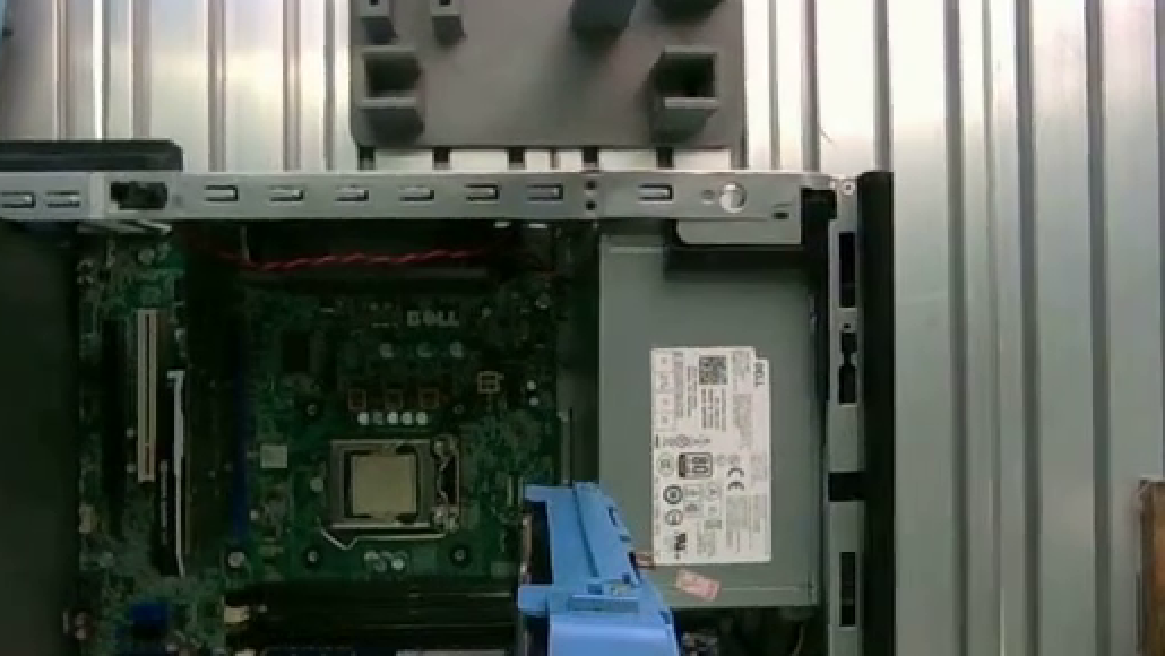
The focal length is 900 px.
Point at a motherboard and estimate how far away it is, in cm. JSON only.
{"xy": [322, 430], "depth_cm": 45.6}
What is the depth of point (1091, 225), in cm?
48.4
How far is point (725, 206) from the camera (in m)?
0.310
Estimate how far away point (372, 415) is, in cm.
45.1
